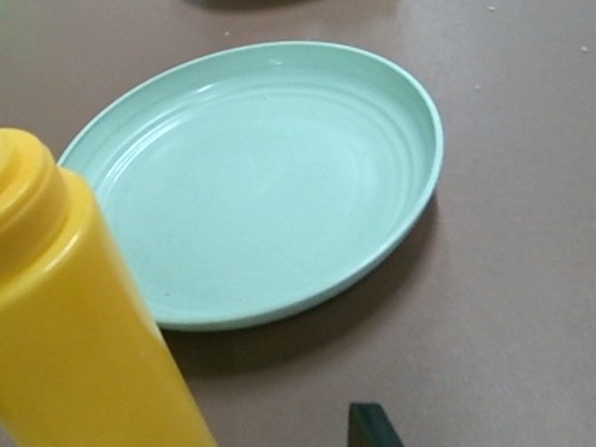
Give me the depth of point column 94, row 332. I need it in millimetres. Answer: The camera is 124 millimeters from point column 94, row 332.
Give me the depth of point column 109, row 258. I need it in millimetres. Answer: The camera is 127 millimeters from point column 109, row 258.
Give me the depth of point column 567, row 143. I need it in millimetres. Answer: The camera is 311 millimeters from point column 567, row 143.
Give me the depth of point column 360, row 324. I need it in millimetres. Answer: The camera is 261 millimeters from point column 360, row 324.
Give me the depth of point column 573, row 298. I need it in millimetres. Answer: The camera is 254 millimeters from point column 573, row 298.
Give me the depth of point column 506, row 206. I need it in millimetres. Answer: The camera is 291 millimeters from point column 506, row 206.
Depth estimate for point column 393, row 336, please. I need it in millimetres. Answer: Estimated at 255 millimeters.
